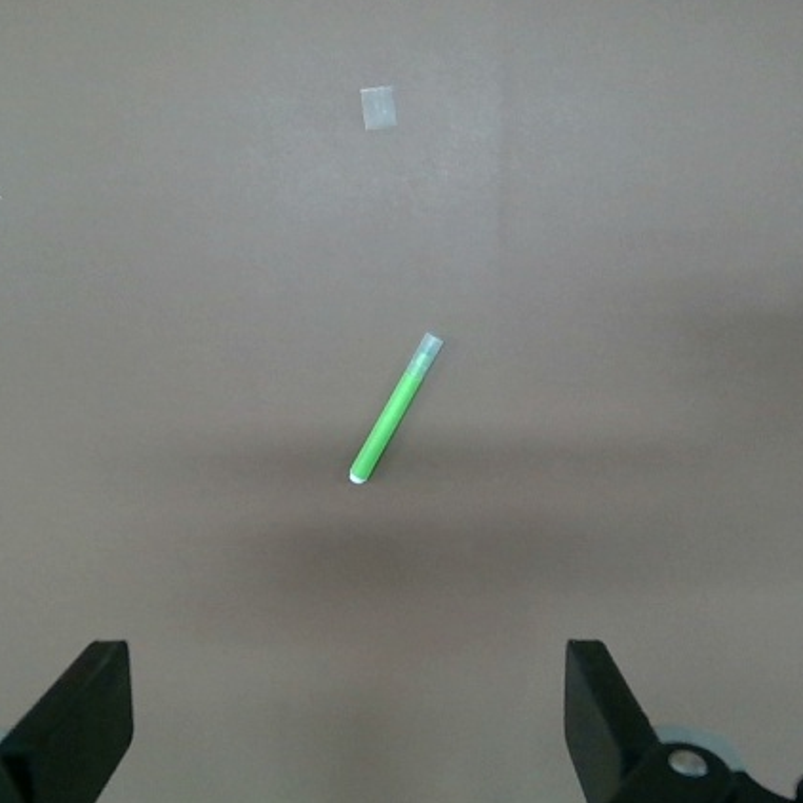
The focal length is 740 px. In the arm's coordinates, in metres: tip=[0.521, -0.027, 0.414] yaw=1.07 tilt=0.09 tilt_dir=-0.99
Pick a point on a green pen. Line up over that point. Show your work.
Green pen: pixel (400, 398)
Spot straight below the gripper: (406, 364)
Offset right in the image: about -0.004 m
Offset up in the image: about -0.025 m
Image right, in the arm's axes = (cos(yaw), sin(yaw)) = (cos(1.07), sin(1.07)) = (0.480, 0.877)
Image up, in the arm's axes = (-sin(yaw), cos(yaw)) = (-0.877, 0.480)
Move = offset right * image right + offset up * image up = -0.004 * (0.480, 0.877) + (-0.025) * (-0.877, 0.480) = (0.020, -0.016) m
Target = tip + move = (0.521, -0.027) + (0.020, -0.016) = (0.541, -0.043) m
Length of the move = sqrt(0.020^2 + (-0.016)^2) = 0.026 m
Lined up to begin with (within 0.02 m)? 0.026 >= 0.02, so no
